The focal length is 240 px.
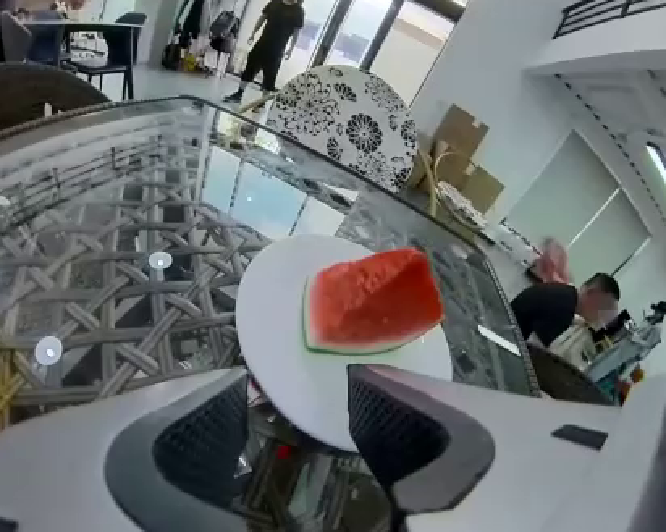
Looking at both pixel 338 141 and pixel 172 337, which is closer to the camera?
pixel 172 337

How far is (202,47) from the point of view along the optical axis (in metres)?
2.580

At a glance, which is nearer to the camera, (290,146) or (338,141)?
(290,146)

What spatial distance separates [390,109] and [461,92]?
11.218 feet

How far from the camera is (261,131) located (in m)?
0.345

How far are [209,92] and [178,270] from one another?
343.5cm

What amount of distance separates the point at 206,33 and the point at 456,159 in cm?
416.0

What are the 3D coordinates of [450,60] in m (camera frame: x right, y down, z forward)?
(1.690, -2.732, 2.569)

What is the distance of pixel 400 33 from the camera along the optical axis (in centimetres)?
263.7

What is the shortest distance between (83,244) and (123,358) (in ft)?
0.286

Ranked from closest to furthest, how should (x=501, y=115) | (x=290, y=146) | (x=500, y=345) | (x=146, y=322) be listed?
(x=146, y=322) < (x=500, y=345) < (x=290, y=146) < (x=501, y=115)

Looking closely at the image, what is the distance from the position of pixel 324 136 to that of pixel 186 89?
2974 mm

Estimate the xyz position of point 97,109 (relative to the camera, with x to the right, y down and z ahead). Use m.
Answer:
(-0.296, -0.200, 0.189)

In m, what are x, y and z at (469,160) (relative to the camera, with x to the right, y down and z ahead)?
(1.932, -1.420, 3.054)

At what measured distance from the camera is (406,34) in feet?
8.637

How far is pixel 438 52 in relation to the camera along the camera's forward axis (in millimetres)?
2576

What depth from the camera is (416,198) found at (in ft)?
8.600

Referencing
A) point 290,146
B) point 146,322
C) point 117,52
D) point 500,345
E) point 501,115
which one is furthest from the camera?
point 501,115

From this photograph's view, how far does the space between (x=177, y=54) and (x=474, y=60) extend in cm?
439.8

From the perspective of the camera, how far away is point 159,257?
0.459 feet

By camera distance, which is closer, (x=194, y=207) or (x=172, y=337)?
(x=172, y=337)

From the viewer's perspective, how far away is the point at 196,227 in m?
0.172

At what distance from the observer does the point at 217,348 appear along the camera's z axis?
4.90 inches
